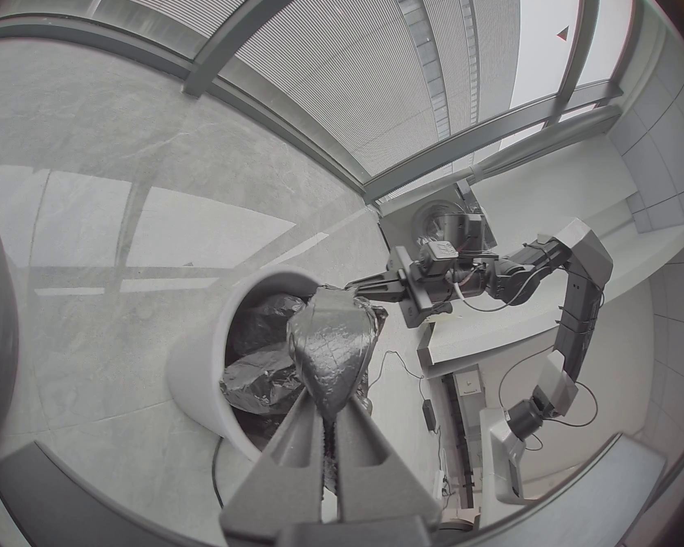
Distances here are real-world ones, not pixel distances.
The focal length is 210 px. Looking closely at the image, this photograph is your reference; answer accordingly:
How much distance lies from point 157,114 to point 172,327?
519 mm

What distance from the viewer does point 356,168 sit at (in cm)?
143.3

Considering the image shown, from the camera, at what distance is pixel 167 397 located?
9.20 inches

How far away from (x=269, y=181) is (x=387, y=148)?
1010mm

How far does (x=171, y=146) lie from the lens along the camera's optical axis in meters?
0.356

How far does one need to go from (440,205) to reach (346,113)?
1.016 metres

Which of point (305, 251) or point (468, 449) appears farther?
point (468, 449)

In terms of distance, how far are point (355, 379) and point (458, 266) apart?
261 mm

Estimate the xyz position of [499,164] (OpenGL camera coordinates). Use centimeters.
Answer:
(138.5, 93.4, -148.5)

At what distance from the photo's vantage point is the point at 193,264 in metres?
0.351

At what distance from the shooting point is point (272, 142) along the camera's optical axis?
77.9 centimetres

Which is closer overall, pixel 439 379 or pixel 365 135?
pixel 365 135

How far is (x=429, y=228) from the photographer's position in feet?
5.464

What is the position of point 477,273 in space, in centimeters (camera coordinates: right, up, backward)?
(20.0, 0.1, -28.6)

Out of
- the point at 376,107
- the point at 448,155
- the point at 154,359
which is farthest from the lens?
the point at 448,155

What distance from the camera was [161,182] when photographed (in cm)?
32.3

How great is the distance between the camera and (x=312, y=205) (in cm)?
88.4

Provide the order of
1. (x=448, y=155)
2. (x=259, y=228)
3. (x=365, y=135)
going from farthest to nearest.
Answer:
(x=448, y=155)
(x=365, y=135)
(x=259, y=228)

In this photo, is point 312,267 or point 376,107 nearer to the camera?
point 312,267

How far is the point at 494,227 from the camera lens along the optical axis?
1685mm

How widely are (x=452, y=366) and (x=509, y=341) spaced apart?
464 mm

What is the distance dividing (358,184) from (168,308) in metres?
1.583

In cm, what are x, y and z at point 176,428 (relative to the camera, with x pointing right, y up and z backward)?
(-24.9, -24.0, -22.1)
